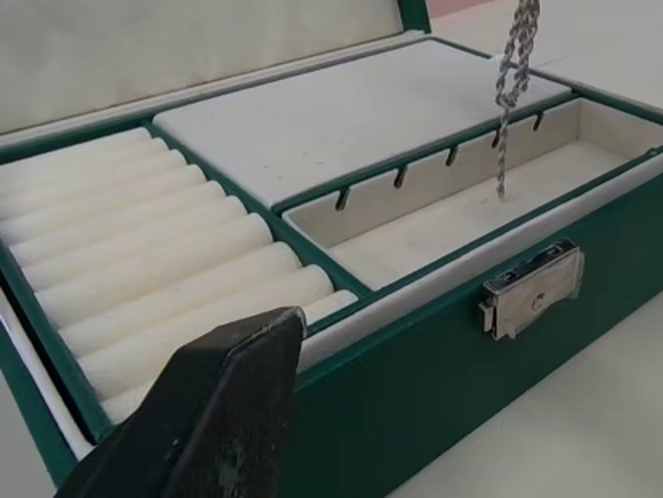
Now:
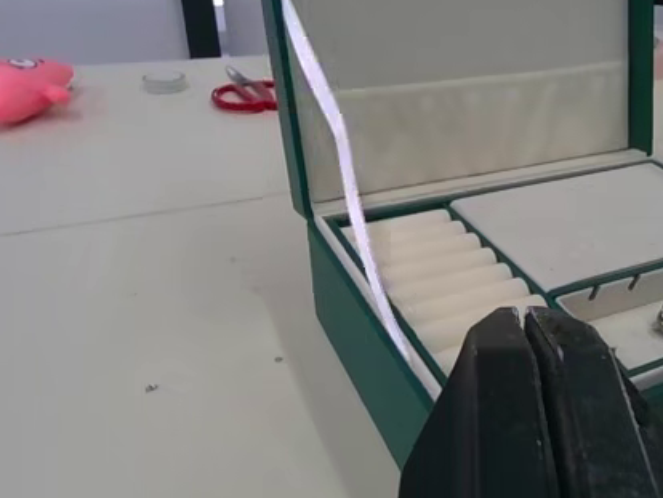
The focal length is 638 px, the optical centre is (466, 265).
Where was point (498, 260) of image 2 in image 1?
[207, 178]
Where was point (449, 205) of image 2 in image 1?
[150, 121]
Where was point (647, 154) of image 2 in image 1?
[425, 32]
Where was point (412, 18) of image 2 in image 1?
out of view
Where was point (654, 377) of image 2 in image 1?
[410, 296]
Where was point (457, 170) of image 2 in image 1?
[166, 80]
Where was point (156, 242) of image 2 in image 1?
out of view
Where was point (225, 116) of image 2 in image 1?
out of view
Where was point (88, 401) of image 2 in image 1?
out of view
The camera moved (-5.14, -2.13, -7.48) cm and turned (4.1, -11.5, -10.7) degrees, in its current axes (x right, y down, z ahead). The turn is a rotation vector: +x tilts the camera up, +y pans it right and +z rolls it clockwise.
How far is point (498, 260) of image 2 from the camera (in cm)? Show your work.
Match in image 1: (207, 178)
Lens distortion: small
Corrected for the turn = (207, 178) rotated by (-4.1, 11.5, 10.7) degrees = (362, 195)
Parallax in x = 362 - 498 = -136 px
Pixels from centre = 362 - 466 = -104 px
Depth = (focal length · move right - pixels from centre · move ahead) / parallax = (638 · (-5.14) - (-104) · (-7.48)) / (-136) = (-3279.32 - 777.92) / (-136) = -4057.24 / (-136) = 29.8 cm
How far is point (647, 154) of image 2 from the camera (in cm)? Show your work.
Match in image 1: (425, 32)
Lens distortion: small
Corrected for the turn = (425, 32) rotated by (-4.1, 11.5, 10.7) degrees = (592, 88)
Parallax in y = 88 - 154 = -66 px
Pixels from centre = 88 - 265 = -177 px
Depth = (focal length · move down - pixels from centre · move ahead) / parallax = (638 · (-2.13) - (-177) · (-7.48)) / (-66) = (-1358.94 - 1323.96) / (-66) = -2682.9 / (-66) = 40.6 cm
